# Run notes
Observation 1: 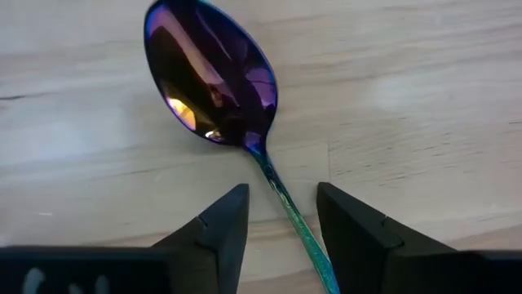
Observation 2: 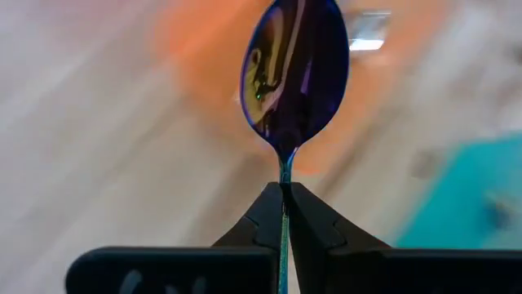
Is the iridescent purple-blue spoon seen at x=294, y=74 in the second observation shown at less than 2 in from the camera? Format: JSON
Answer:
{"estimate": false}
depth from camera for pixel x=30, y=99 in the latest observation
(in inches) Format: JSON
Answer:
{"estimate_in": 6.9}
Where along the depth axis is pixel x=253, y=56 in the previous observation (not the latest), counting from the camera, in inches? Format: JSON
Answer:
{"estimate_in": 3.2}
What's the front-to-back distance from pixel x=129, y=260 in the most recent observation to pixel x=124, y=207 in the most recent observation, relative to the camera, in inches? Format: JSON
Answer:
{"estimate_in": 6.2}
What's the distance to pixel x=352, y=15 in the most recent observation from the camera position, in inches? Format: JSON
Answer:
{"estimate_in": 9.6}
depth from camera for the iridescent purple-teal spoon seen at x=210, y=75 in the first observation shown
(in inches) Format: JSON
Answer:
{"estimate_in": 3.1}
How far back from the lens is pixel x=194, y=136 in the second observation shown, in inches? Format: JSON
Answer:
{"estimate_in": 8.1}
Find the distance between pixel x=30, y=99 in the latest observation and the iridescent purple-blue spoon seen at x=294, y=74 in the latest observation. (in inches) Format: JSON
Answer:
{"estimate_in": 7.1}
